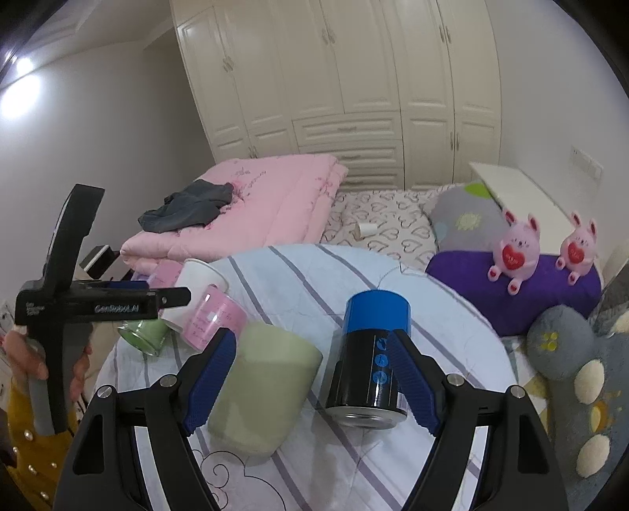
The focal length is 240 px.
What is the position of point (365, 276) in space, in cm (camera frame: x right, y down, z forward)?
(7.3, 0.9, 31.3)

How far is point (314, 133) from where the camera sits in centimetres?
165.5

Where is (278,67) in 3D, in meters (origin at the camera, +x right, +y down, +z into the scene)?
(-0.232, -1.481, 1.315)

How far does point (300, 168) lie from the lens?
1.203 metres

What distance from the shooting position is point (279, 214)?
0.919 metres

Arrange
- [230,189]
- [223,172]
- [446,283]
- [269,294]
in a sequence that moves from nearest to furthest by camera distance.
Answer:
[269,294] < [446,283] < [230,189] < [223,172]

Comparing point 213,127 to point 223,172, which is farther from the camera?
point 213,127

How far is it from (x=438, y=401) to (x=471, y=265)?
517 mm

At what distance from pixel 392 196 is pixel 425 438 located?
1.368 meters

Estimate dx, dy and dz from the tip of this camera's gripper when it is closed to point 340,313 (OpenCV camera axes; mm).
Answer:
(34, 15, 149)

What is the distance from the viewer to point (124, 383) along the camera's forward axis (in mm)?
243

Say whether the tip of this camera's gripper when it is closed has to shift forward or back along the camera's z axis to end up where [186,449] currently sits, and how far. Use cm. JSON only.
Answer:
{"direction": "back", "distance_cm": 8.3}

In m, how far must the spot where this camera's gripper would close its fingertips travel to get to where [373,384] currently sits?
0.067

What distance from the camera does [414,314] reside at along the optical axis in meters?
0.252

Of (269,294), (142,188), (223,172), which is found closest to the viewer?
(269,294)

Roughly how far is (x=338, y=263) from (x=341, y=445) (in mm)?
236

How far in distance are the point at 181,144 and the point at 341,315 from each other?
3.436 m

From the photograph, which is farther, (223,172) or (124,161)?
(124,161)

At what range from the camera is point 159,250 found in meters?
0.883

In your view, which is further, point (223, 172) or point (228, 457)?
point (223, 172)

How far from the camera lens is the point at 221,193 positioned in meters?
1.006

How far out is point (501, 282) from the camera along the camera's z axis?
408mm

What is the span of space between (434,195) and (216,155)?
185.8 centimetres

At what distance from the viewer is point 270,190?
1.046m

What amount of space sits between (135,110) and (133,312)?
10.174ft

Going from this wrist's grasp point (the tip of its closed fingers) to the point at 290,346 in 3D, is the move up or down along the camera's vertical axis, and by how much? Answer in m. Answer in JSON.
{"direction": "down", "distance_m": 0.024}

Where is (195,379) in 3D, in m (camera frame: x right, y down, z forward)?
(-0.041, 0.040, 0.074)
